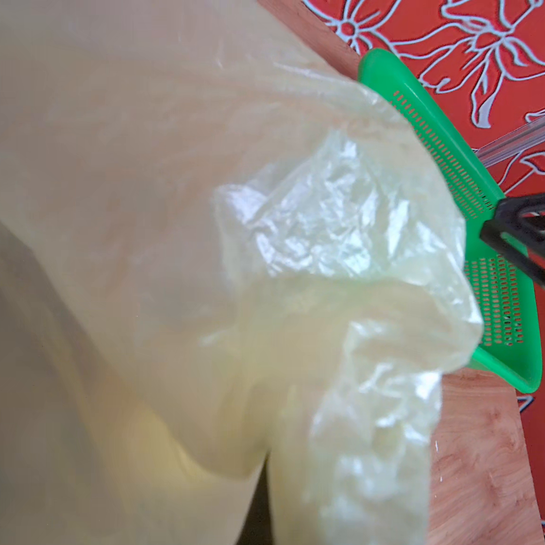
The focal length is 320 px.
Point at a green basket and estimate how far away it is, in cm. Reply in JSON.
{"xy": [509, 352], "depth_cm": 41.6}
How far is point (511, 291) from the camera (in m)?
0.450
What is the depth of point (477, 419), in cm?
46.5
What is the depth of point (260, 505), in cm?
6.8
